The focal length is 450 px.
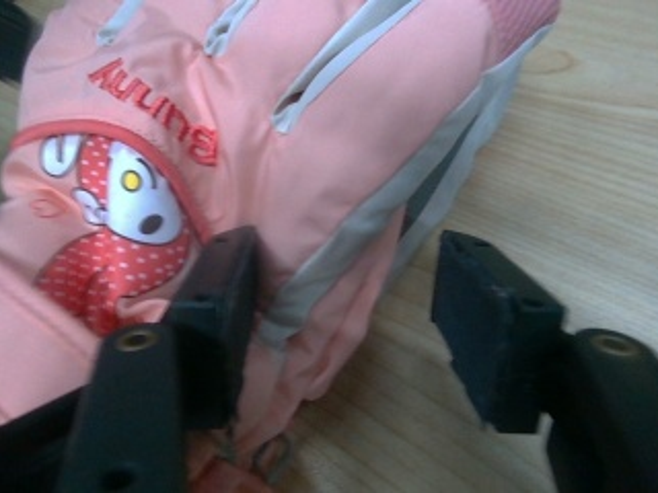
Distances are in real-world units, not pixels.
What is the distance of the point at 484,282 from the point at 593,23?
15.3 centimetres

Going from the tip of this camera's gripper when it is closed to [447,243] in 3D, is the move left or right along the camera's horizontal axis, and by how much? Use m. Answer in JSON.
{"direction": "right", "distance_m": 0.023}

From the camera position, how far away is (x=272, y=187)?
0.088 metres

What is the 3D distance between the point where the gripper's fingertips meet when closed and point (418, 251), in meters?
0.045

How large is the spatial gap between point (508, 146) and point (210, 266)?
0.404ft

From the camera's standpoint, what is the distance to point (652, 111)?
0.520ft

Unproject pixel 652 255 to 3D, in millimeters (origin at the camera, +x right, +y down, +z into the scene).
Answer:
(97, 3, 139)

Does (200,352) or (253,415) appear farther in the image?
(253,415)

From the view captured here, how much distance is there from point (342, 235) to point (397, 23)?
1.53 inches

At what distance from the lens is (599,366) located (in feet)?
0.210

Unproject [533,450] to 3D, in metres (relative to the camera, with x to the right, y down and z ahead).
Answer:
(0.054, 0.055, 0.122)

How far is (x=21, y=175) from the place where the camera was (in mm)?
99

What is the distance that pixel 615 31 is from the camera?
0.174m

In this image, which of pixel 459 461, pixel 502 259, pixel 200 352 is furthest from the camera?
pixel 459 461

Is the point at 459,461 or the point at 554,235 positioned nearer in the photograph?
the point at 459,461

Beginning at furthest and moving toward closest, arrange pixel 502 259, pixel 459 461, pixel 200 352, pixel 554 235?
pixel 554 235 → pixel 459 461 → pixel 502 259 → pixel 200 352

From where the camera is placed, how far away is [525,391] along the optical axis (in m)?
0.077

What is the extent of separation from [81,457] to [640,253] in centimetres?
15.4

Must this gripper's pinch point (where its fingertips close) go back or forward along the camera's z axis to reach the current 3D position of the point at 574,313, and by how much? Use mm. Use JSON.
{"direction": "forward", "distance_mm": 22}

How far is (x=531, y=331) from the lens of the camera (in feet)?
0.238

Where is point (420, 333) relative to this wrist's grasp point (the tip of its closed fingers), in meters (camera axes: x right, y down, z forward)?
(0.026, 0.020, 0.025)

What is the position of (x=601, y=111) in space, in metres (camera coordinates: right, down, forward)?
(0.095, -0.047, 0.161)

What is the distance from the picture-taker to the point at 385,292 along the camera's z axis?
5.68 inches

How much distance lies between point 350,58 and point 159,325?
0.186 feet

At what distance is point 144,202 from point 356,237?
4.1cm

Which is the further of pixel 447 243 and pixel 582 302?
pixel 582 302

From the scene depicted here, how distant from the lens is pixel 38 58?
0.334ft
